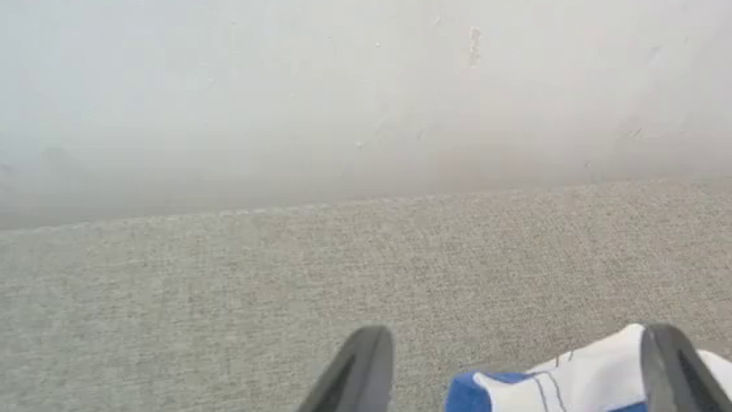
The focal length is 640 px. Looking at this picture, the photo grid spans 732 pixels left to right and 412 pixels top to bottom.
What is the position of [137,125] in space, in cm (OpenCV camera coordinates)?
(-11.4, -4.0, 38.1)

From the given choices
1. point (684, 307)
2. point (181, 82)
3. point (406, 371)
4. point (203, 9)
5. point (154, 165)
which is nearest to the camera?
point (406, 371)

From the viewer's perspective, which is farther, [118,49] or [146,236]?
[118,49]

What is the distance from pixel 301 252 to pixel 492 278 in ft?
0.231

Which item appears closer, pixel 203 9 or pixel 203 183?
pixel 203 9

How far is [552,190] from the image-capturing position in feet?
0.930

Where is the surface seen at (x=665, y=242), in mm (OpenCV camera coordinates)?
(127, 14, 258)

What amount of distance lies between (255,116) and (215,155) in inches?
1.40

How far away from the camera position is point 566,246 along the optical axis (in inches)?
10.02

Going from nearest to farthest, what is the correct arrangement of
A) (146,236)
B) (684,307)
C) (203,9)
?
(684,307)
(146,236)
(203,9)

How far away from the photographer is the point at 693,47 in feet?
1.176

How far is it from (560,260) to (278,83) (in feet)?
0.610

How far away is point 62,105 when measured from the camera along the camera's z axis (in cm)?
37.0

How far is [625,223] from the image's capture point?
0.877 feet

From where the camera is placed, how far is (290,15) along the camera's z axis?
0.336 metres

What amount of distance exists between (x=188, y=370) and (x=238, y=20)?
18.7 cm

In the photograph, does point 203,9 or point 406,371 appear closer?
point 406,371

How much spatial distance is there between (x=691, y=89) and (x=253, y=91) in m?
0.258

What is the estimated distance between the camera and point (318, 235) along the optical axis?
256mm

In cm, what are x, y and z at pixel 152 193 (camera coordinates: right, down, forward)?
(-11.8, -0.5, 41.5)

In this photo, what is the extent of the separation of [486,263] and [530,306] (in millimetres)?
27

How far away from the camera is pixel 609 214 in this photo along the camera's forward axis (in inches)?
10.72

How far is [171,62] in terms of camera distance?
1.159ft
